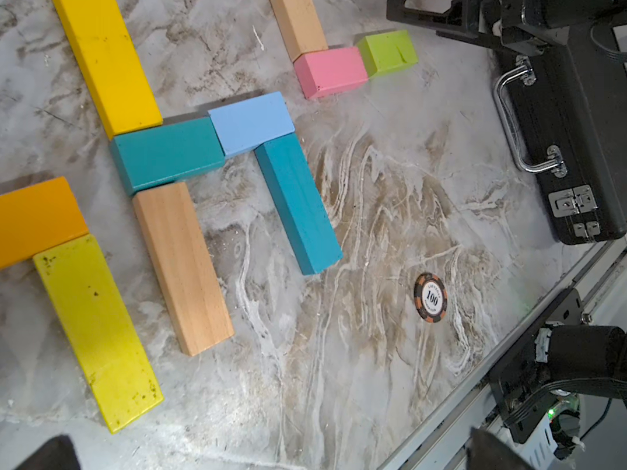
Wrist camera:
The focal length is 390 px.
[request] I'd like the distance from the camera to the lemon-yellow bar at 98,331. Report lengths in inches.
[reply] Roughly 7.6 in
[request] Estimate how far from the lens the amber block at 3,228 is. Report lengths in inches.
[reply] Roughly 7.0 in
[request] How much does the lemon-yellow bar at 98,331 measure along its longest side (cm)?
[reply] Roughly 8.9 cm
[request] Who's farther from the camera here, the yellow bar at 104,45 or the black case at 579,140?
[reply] The black case
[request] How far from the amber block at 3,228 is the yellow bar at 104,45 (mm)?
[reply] Roughly 105 mm
